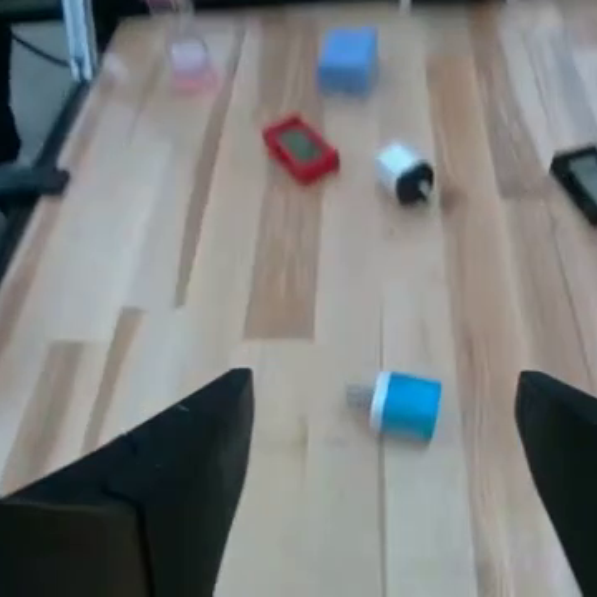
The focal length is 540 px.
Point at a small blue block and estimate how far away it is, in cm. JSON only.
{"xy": [347, 67], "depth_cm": 45.8}
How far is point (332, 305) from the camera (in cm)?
35.6
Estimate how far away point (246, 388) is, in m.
0.098
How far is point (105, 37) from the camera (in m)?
0.564
